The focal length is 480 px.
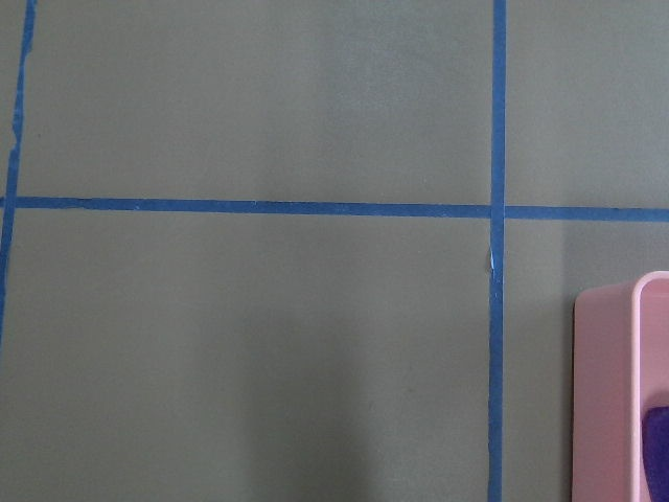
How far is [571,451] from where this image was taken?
35.6 cm

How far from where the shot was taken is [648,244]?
364 millimetres

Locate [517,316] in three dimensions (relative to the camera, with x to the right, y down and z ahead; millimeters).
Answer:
(138, 51, 367)

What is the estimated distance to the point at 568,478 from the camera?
1.164 ft

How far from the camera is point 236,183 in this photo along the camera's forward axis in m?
0.39

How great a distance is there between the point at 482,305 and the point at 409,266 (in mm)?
63

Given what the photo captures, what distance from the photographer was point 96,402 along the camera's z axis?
38.8 cm

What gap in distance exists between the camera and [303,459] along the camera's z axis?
1.218 feet

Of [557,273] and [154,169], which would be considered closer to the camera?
[557,273]

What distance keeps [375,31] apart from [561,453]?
357 mm

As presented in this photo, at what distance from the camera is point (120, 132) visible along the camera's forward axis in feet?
1.33

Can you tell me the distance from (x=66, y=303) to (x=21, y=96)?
0.606 ft

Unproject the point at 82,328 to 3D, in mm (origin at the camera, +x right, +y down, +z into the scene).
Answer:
(-207, 65, 394)

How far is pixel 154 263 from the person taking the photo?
394 mm

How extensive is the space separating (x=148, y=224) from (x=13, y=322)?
14.0cm

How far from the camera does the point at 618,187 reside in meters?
0.37

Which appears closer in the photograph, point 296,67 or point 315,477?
point 315,477

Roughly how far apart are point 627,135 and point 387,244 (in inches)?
7.99

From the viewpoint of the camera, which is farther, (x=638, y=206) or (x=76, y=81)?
(x=76, y=81)

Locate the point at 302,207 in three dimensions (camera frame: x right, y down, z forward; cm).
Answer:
(-2.7, -3.4, 38.8)

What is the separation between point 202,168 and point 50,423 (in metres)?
0.24
